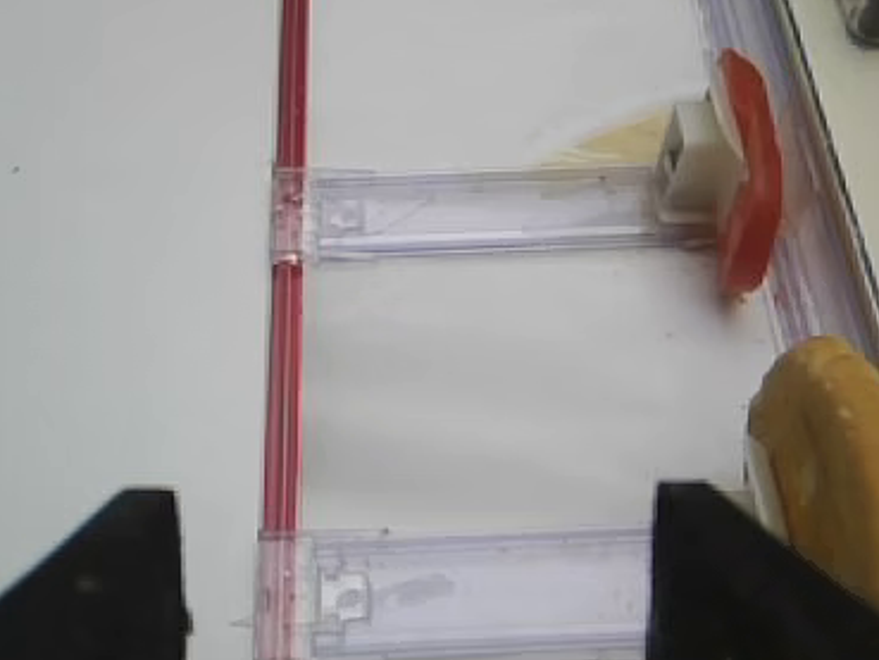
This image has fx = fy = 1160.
**Question:** Determine the left-right offset of the tomato slice from the fingertips. Answer in mm.
**Answer:** right by 102 millimeters

**Question:** Along the gripper's pointing direction, would the tomato slice lie beyond a 100 millimeters advance? Reply YES or NO.
**Answer:** YES

